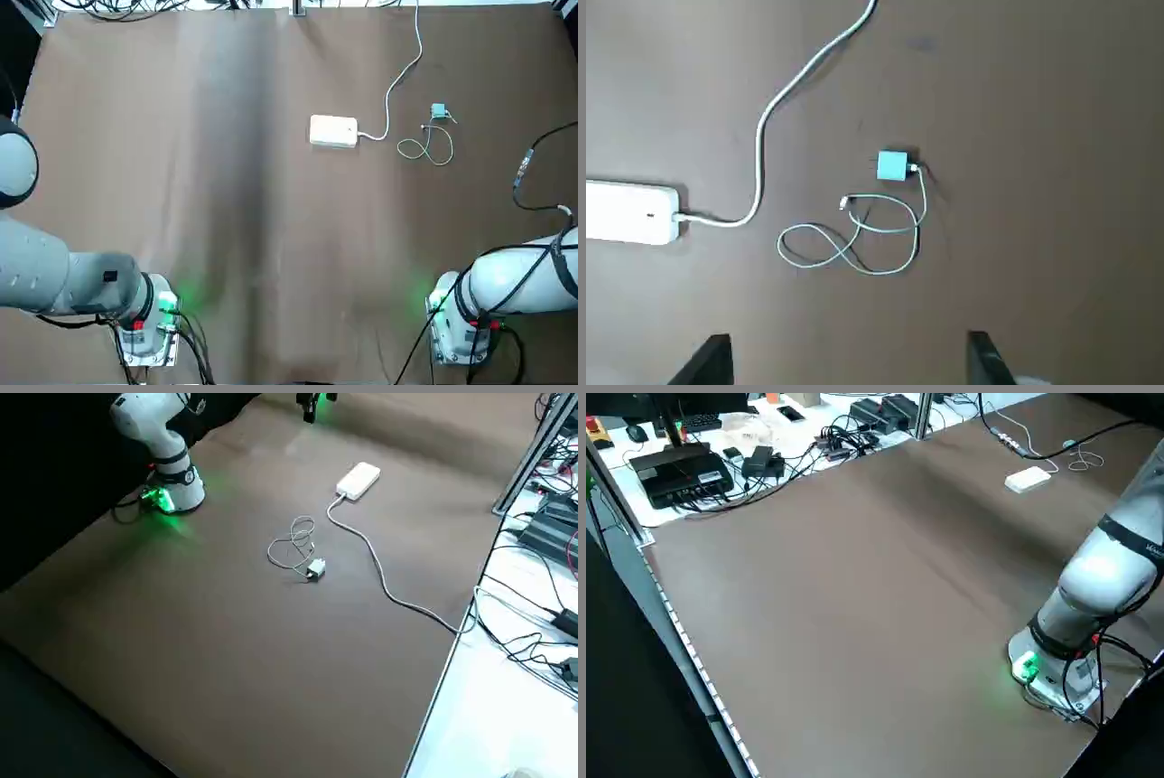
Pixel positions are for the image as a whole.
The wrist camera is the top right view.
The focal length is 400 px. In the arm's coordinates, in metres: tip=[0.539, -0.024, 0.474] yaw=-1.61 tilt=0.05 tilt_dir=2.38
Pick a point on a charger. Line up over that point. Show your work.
Charger: at (894, 167)
Going straight down, the gripper lands at: (879, 184)
Offset right in the image ≈ 0.024 m
Offset up in the image ≈ 0.029 m
Image right, in the arm's axes = (cos(yaw), sin(yaw)) = (cos(-1.61), sin(-1.61)) = (-0.039, -0.999)
Image up, in the arm's axes = (-sin(yaw), cos(yaw)) = (0.999, -0.039)
Move = offset right * image right + offset up * image up = 0.024 * (-0.039, -0.999) + 0.029 * (0.999, -0.039) = (0.028, -0.025) m
Target = tip + move = (0.539, -0.024) + (0.028, -0.025) = (0.567, -0.049) m
Distance to move = sqrt(0.028^2 + (-0.025)^2) = 0.038 m
Lined up already (within 0.02 m)? 0.038 >= 0.02, so no
